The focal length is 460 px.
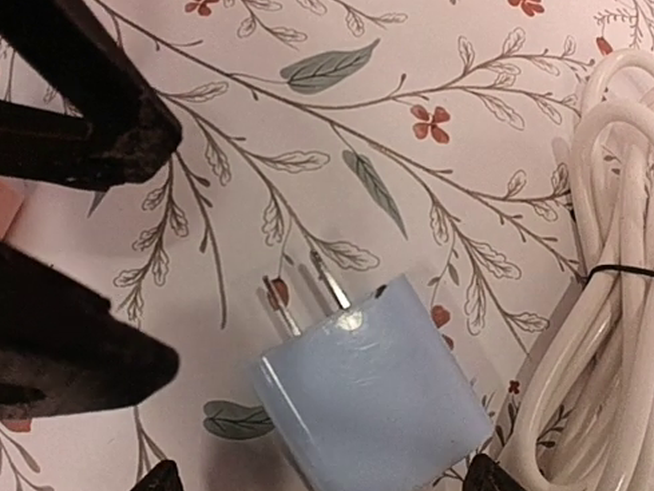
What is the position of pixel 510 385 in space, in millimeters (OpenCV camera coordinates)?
(52, 40, 118)

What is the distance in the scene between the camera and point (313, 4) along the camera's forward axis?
0.463ft

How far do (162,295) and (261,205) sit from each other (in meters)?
0.04

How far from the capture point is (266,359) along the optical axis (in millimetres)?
89

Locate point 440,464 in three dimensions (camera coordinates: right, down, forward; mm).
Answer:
(24, 46, 86)

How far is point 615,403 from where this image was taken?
0.10 meters

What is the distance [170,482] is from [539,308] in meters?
0.11

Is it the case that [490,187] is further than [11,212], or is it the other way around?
[490,187]

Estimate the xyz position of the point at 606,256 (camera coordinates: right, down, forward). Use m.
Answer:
(0.082, 0.003, 0.117)

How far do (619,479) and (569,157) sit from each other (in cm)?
9.8

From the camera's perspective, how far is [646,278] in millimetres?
105

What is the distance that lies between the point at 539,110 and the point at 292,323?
0.356 feet

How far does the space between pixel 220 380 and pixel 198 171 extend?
0.06 metres

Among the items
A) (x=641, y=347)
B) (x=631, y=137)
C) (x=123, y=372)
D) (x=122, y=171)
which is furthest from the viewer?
(x=631, y=137)

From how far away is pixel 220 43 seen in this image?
134 millimetres

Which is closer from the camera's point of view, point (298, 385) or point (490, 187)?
point (298, 385)

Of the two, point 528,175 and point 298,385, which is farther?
point 528,175

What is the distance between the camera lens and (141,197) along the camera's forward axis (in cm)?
12.0

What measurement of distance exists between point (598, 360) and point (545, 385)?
0.02 m

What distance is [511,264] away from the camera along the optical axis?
0.13 m

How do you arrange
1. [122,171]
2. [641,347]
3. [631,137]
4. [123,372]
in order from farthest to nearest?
[631,137] → [641,347] → [122,171] → [123,372]

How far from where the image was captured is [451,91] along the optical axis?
138mm

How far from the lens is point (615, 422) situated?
3.65 inches
